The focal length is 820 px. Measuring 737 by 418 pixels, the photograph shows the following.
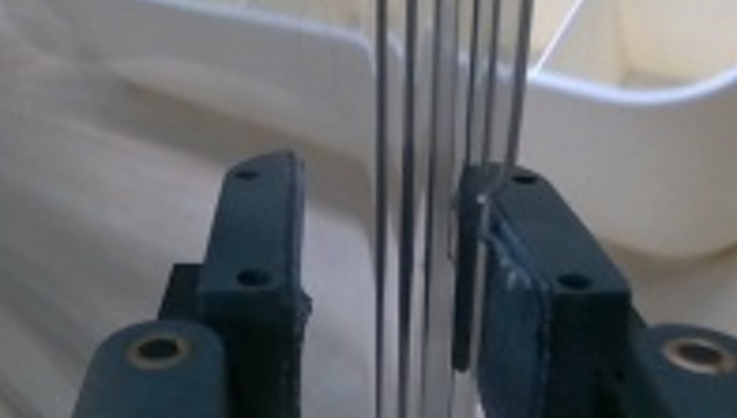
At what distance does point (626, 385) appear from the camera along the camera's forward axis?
76 millimetres

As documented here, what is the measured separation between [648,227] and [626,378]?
5.70 inches

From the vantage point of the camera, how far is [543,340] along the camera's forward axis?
7.8 centimetres

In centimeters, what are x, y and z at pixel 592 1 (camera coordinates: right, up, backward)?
(6.1, 5.7, -22.8)

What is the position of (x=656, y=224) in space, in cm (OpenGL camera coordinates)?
(7.1, -0.3, -21.0)

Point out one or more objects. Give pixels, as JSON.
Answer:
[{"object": "lid", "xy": [77, 246]}]

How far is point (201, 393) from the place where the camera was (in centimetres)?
6.5

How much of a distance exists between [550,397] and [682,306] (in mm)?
153

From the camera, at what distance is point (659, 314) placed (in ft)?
0.720

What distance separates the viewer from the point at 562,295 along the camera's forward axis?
2.98 inches

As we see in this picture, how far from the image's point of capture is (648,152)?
18.2 cm

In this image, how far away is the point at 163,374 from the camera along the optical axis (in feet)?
0.219

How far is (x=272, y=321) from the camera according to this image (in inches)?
3.03
